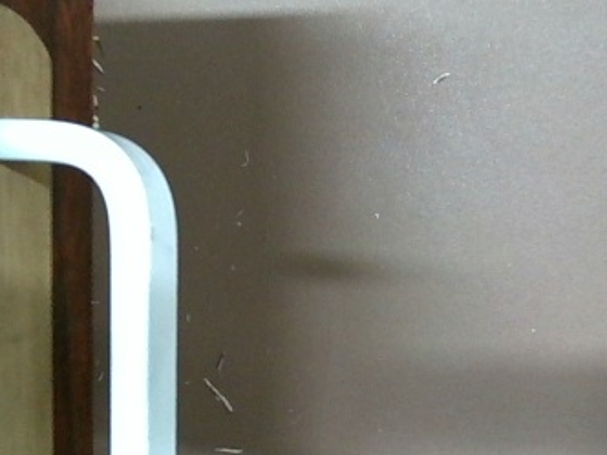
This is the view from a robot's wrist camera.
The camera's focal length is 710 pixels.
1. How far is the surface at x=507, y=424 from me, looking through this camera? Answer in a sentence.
The distance between the lens and the surface at x=507, y=424 is 253 millimetres.
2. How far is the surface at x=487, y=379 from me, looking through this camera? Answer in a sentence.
The distance between the lens and the surface at x=487, y=379 is 255 millimetres.
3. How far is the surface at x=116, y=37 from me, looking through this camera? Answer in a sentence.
The distance between the lens and the surface at x=116, y=37 is 296 millimetres.
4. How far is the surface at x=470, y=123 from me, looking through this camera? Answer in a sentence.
The distance between the lens and the surface at x=470, y=123 is 254 millimetres.
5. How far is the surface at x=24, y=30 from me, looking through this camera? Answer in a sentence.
The distance between the lens and the surface at x=24, y=30 is 154 millimetres.
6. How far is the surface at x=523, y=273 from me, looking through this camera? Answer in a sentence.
The distance between the lens and the surface at x=523, y=273 is 250 millimetres.
